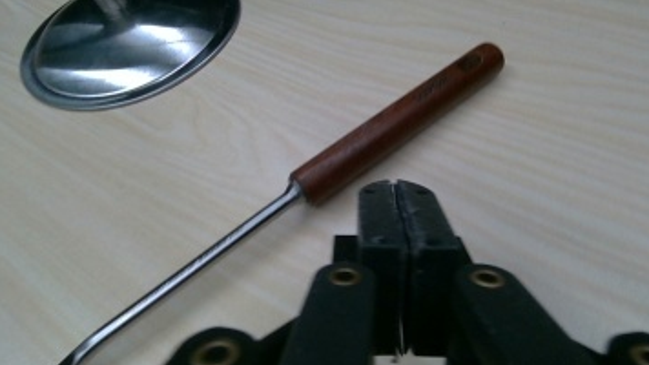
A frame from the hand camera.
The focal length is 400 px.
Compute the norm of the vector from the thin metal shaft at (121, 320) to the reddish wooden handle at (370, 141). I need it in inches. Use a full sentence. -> The direct distance between the thin metal shaft at (121, 320) and the reddish wooden handle at (370, 141) works out to 4.9in.
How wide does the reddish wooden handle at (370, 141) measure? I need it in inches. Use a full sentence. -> The reddish wooden handle at (370, 141) is approximately 0.7in in width.
